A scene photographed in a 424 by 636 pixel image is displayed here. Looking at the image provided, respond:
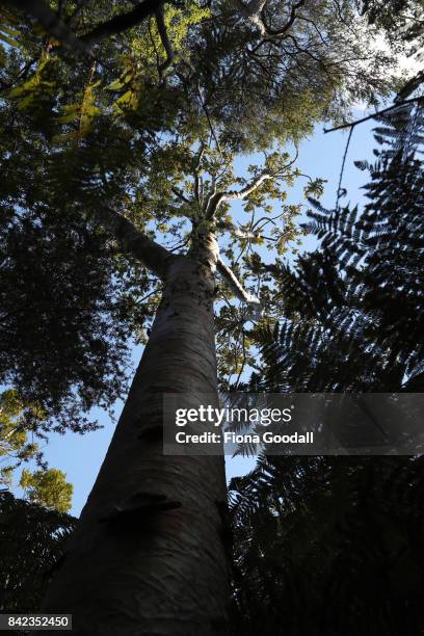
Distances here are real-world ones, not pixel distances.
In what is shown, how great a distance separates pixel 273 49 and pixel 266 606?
9365 mm

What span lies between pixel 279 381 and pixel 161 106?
1516 mm

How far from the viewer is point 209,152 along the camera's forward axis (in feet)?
27.5

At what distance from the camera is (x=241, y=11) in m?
3.93

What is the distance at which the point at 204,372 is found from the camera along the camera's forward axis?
2.35m

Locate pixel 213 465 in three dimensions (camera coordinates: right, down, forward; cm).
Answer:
(1, 60, 175)

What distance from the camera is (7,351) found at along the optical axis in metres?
5.92

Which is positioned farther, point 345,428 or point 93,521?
point 345,428

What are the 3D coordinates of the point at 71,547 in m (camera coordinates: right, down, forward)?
(-0.43, 0.71, 1.33)

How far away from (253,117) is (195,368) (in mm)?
8344

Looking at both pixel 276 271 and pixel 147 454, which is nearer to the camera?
pixel 147 454

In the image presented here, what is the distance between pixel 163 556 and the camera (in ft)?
3.77

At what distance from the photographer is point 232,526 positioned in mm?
1556

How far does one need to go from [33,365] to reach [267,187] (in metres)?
6.58

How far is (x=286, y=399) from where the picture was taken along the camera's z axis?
7.21ft

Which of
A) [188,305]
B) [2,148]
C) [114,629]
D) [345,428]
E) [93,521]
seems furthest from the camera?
[2,148]

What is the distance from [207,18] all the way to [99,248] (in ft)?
12.9

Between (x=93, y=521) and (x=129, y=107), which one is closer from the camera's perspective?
(x=93, y=521)

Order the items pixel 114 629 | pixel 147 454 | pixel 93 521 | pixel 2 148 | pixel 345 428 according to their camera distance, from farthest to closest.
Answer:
pixel 2 148
pixel 345 428
pixel 147 454
pixel 93 521
pixel 114 629

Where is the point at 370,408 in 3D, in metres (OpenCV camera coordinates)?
(0.68, 0.39, 1.85)

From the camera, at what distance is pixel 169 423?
1.75 meters

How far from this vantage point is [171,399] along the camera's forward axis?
190 centimetres

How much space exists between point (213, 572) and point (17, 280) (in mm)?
5190
